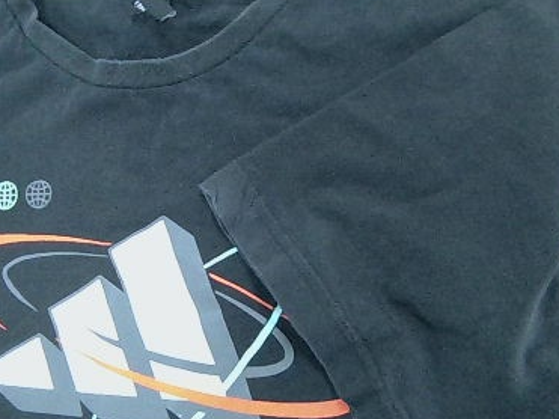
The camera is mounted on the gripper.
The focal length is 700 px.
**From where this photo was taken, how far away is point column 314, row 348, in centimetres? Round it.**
35 centimetres or so.

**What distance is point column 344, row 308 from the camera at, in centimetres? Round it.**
Estimated at 35 centimetres.

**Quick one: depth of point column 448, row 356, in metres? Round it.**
0.34 metres or so.

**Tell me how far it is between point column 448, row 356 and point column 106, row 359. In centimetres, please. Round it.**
That's roughly 18 centimetres.

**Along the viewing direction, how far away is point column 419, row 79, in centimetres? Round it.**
Somewhere near 37 centimetres.

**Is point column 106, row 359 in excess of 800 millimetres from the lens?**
Nope.

